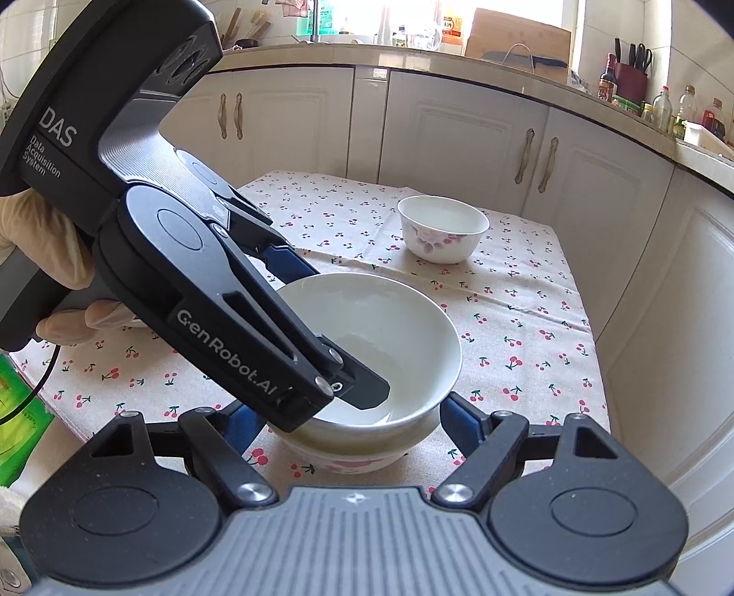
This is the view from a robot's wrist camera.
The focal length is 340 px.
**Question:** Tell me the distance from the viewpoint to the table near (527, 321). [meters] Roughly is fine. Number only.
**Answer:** 0.31

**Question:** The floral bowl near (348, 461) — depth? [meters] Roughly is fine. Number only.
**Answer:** 0.12

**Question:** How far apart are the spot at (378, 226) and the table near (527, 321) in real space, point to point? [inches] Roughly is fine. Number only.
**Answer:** 9

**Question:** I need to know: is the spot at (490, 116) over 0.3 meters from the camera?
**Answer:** yes

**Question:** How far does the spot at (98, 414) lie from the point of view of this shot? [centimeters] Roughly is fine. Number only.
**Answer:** 19

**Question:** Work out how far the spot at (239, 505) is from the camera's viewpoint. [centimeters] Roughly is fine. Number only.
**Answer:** 5

